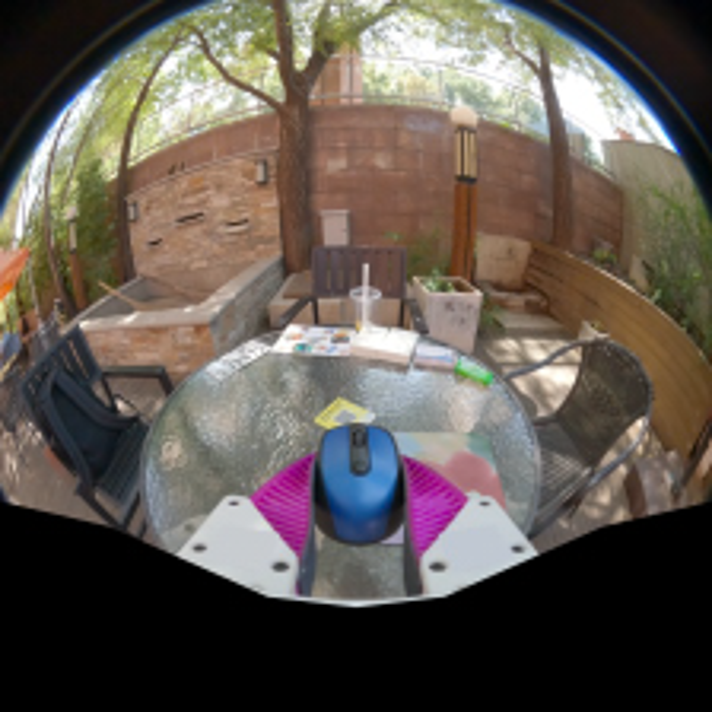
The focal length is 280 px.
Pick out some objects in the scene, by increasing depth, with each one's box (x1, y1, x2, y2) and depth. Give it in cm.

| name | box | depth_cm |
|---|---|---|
| yellow card | [315, 397, 375, 429] | 51.9 |
| green packet | [455, 359, 493, 385] | 60.3 |
| white book | [350, 327, 420, 366] | 67.8 |
| clear plastic cup | [350, 286, 381, 331] | 73.6 |
| black metal chair | [277, 248, 429, 334] | 136.3 |
| white planter box | [413, 277, 483, 353] | 185.6 |
| wooden lamp post | [448, 108, 477, 283] | 212.1 |

